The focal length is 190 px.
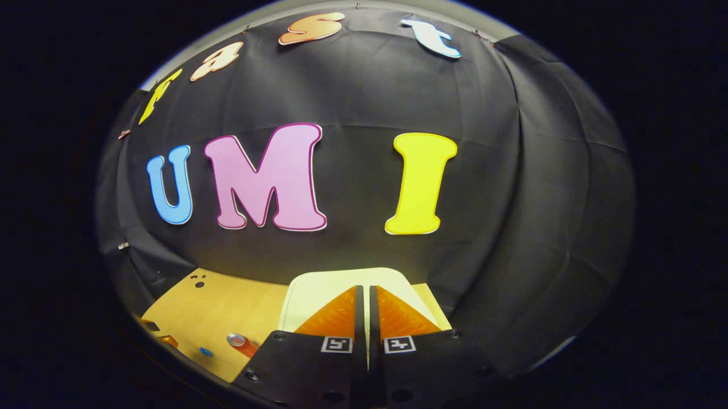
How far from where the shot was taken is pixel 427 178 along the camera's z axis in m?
0.425

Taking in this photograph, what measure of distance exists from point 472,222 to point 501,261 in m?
0.212

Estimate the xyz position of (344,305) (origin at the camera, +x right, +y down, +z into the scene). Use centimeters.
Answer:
(-1.4, 7.7, 11.5)

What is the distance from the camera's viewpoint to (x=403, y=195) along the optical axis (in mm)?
443

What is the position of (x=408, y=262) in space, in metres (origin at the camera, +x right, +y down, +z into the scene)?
(0.143, 0.192, 0.561)

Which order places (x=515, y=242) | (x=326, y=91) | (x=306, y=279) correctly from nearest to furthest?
(x=306, y=279) → (x=326, y=91) → (x=515, y=242)

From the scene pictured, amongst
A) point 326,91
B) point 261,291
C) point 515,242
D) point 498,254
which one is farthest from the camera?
point 261,291

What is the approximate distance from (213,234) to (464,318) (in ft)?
3.491

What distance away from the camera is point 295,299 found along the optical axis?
0.242 m

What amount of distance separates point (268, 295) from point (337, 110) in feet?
2.382

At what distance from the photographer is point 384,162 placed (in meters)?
0.408

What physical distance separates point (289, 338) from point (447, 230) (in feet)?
1.729

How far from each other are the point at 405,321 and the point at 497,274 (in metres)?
0.627

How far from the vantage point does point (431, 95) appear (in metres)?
0.348

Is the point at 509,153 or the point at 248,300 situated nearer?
the point at 509,153

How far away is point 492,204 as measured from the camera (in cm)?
46.9

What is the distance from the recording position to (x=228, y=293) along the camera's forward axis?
0.515 m

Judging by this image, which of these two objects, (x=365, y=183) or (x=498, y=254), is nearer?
(x=365, y=183)

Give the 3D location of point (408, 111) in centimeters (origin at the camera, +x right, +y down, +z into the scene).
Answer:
(10.4, -26.4, 36.2)

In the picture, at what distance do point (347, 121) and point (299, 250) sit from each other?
41.6cm

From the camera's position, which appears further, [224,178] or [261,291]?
[261,291]

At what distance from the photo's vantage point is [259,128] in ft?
1.142

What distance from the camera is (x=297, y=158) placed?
388 mm
